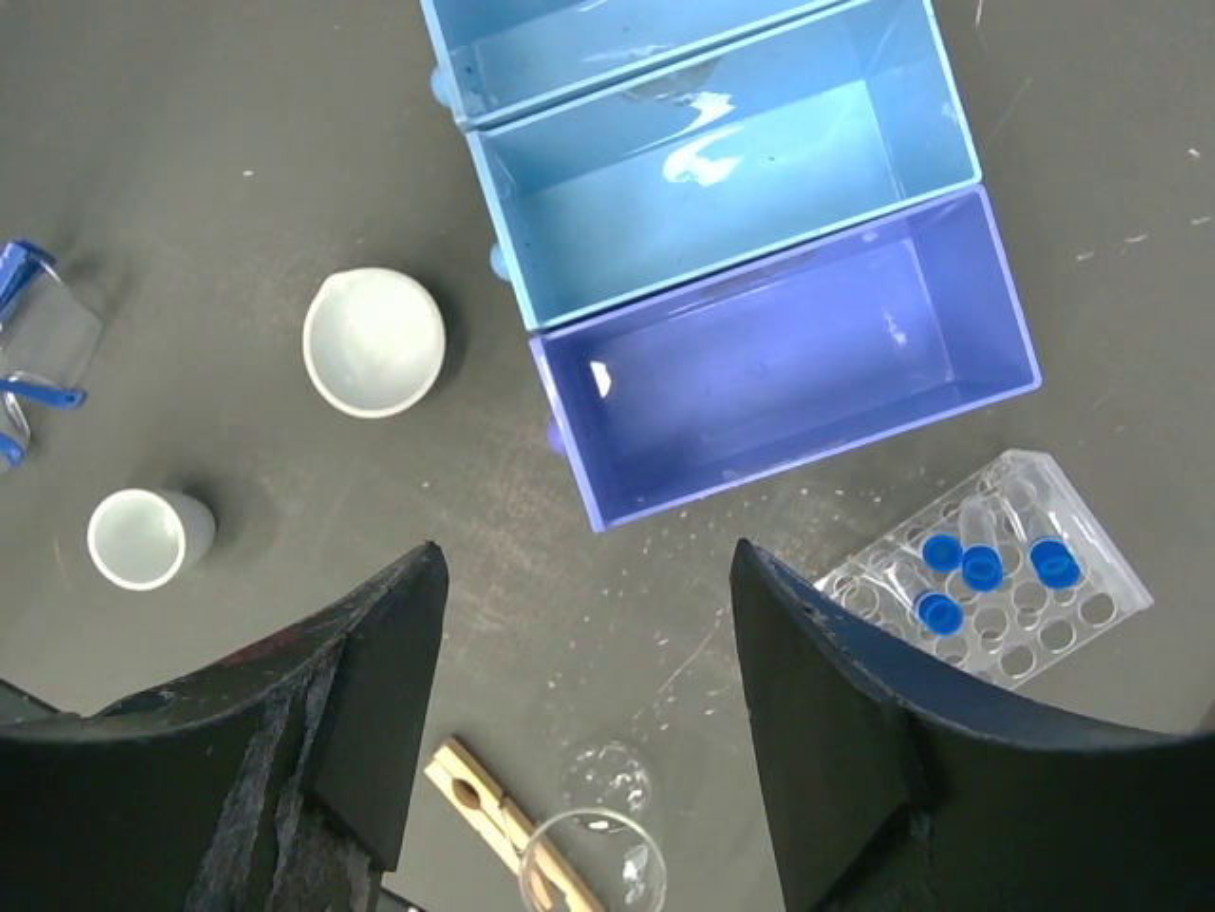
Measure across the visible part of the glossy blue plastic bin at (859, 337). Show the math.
Actual span ≈ 16.8 cm
Opposite edges: (562, 435), (1013, 285)
Span in pixels = √((1013 - 562)² + (435 - 285)²) = 475 px
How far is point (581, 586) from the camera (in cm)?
35.0
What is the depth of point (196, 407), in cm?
35.9
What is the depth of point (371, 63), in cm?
34.2
